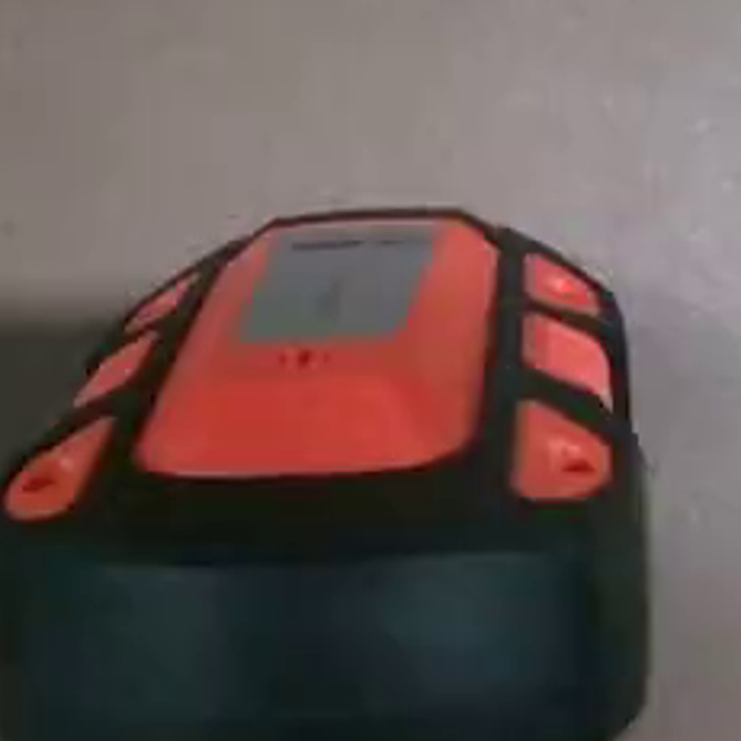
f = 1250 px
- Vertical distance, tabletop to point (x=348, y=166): 0.000m
